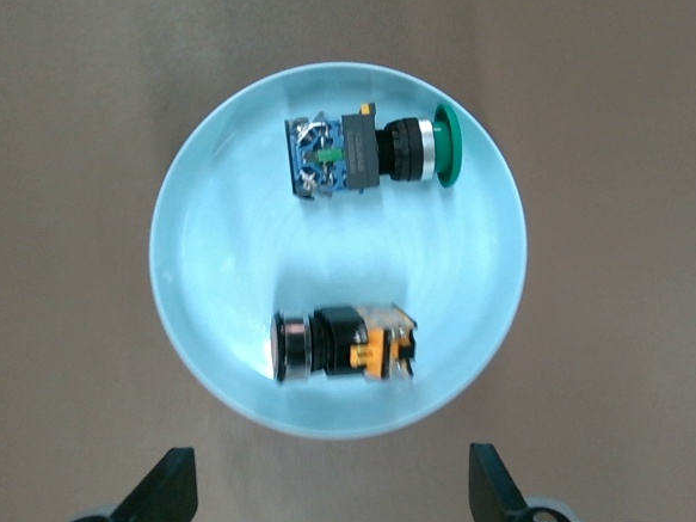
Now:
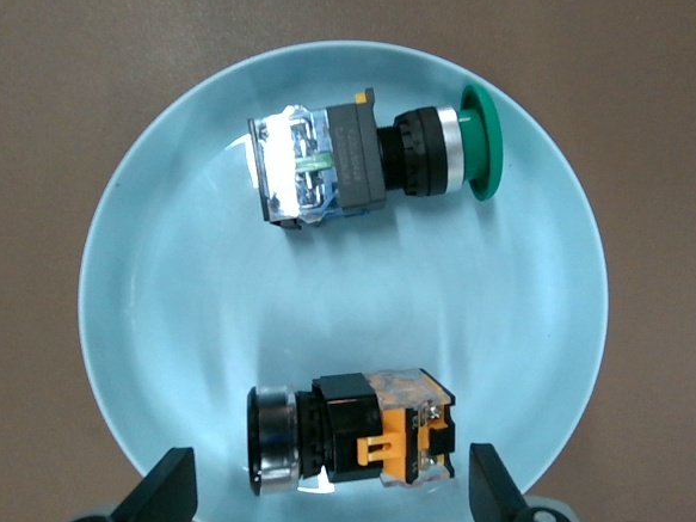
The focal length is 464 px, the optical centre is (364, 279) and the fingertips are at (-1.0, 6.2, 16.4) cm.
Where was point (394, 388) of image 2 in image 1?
[375, 317]
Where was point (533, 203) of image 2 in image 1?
[480, 190]
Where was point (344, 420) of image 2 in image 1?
[343, 335]
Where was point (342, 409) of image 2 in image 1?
[341, 328]
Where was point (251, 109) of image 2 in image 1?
[279, 104]
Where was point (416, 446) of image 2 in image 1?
[389, 355]
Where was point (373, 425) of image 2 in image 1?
[361, 339]
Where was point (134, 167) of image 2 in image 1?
[191, 147]
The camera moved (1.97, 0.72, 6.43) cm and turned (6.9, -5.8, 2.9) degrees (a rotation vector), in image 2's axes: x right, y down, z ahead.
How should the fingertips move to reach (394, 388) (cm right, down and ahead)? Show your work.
Match in image 1: (375, 317)
Lens distortion: small
Without the rotation = (375, 317) rotated by (-6.9, 5.8, -2.9) degrees = (426, 373)
Parallax in x = 426 - 394 = 32 px
Pixels from centre = 426 - 364 = 62 px
Depth = (focal length × move right - pixels from centre × move ahead) / parallax = (464 × 1.97 - 62 × 6.43) / 32 = (914.08 - 398.66) / 32 = 515.42 / 32 = 16.1 cm
Right of the camera = (x - centre x) × depth / focal length = (394 - 364) × 16.1 / 464 = 1.0 cm
Down from the camera = (y - centre y) × depth / focal length = (388 - 279) × 16.1 / 464 = 3.8 cm
Offset = (right, down, depth) - fingertips = (1.0, 3.8, 16.1) - (-1.0, 6.2, 16.4) = (2.0, -2.4, -0.3) cm
Between the fingers? no
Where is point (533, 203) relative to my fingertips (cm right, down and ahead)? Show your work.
Match in image 1: (480, 190)
Lens distortion: small
Without the rotation = (480, 190) rotated by (-6.9, 5.8, -2.9) degrees = (526, 238)
Parallax in y = 238 - 203 = 35 px
Pixels from centre = 238 - 279 = -41 px
Depth = (focal length × move down - pixels from centre × move ahead) / parallax = (464 × 0.72 - (-41) × 6.43) / 35 = (334.08 - (-263.63)) / 35 = 597.71 / 35 = 17.1 cm
Right of the camera = (x - centre x) × depth / focal length = (533 - 364) × 17.1 / 464 = 6.2 cm
Down from the camera = (y - centre y) × depth / focal length = (203 - 279) × 17.1 / 464 = -2.8 cm
Offset = (right, down, depth) - fingertips = (6.2, -2.8, 17.1) - (-1.0, 6.2, 16.4) = (7.2, -9.0, 0.7) cm
Between the fingers? no
